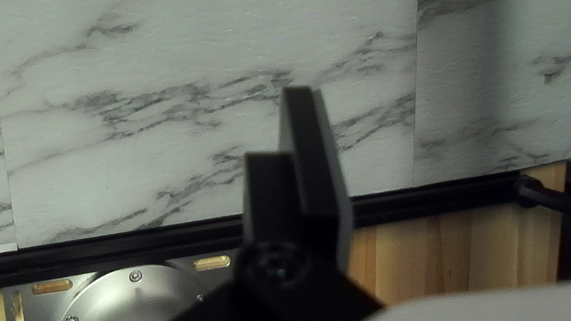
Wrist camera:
Where along the depth axis is the spot at pixel (491, 318), counting from the camera? In millimeters, please. Just the number.
78

Where along the depth axis is the spot at pixel (98, 23), counting from the camera? In millimeters, please. Just the number.
509

Where along the depth axis is the spot at pixel (26, 127), counting from the camera? In millimeters, please. Just the number.
512

Where along the depth axis is the spot at pixel (172, 78), counting from the camera? In millimeters, please. Just the number.
541

Where along the depth axis is the spot at pixel (300, 289), counting from the camera? In millimeters, please. Just the number.
100

Where along the depth axis is the spot at pixel (317, 196), counting from the camera? In millimeters, please. Just the number.
112

What is the true 3D distance from the spot at pixel (300, 289) to the spot at pixel (490, 119)? In millimeters, please. Just the number.
582

